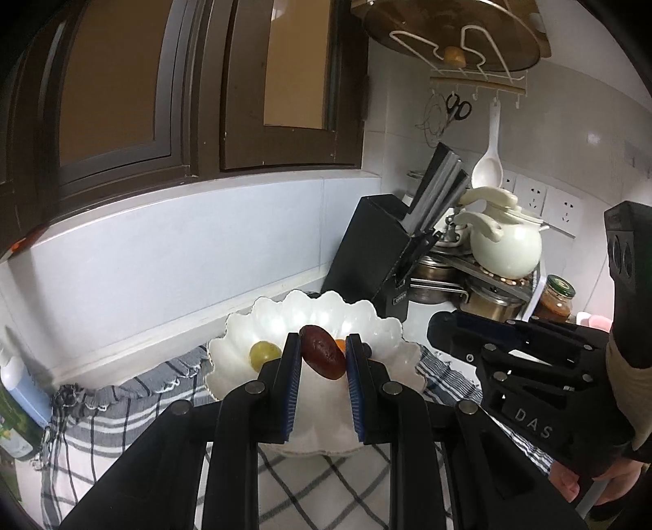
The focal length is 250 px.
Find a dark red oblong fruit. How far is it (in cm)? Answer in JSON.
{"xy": [320, 350], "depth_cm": 11.7}
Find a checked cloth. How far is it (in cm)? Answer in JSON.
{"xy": [313, 492], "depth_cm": 19.9}
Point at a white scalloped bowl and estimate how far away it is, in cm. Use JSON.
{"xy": [324, 429], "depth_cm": 27.0}
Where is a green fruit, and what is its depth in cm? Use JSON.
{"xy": [263, 352], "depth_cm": 32.5}
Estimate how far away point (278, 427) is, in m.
0.067
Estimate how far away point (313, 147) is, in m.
0.471
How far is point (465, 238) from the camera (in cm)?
47.1
